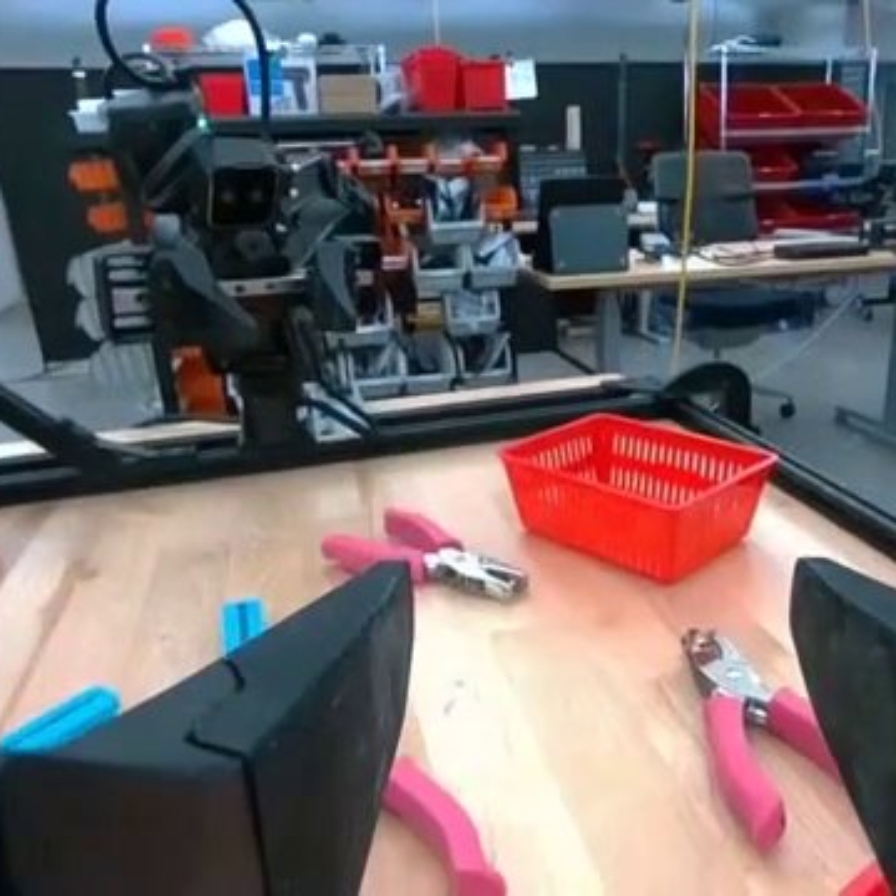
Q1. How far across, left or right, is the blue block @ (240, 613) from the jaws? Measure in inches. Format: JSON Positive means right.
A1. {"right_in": -6.7}

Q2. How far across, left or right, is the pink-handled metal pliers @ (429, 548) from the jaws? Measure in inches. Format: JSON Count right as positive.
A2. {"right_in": -2.8}

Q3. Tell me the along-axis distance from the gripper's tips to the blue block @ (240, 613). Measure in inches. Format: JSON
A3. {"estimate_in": 11.4}

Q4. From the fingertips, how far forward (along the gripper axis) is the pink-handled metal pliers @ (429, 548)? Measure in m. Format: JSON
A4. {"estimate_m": 0.365}

